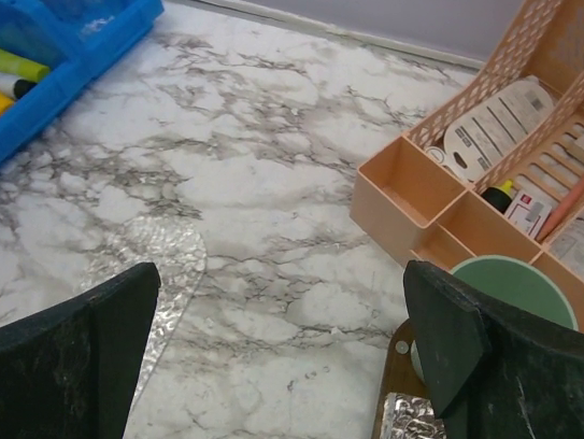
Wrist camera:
Input: How far off is the surface at [436, 243] from whoever took this picture, in cm?
Output: 40.6 cm
Input: Depth comparison between the surface at [253, 234] and the surface at [146, 44]: which is farther?
Output: The surface at [146, 44]
Input: At what distance from the camera does the surface at [85, 167] appear, in cm?
Output: 50.9 cm
Input: depth of the surface at [197, 80]
Measure in cm.
Output: 57.2 cm
Input: i need the depth for the surface at [54, 51]
Measure in cm.
Output: 51.2 cm
Input: At what distance from the camera does the surface at [279, 169] appear, in cm?
Output: 50.0 cm
Input: How much is the distance from the surface at [197, 80] to the surface at [146, 44], in cm?
Output: 10.9 cm
Input: So how far is the surface at [253, 234] from the surface at [54, 51], in cm?
Output: 33.4 cm
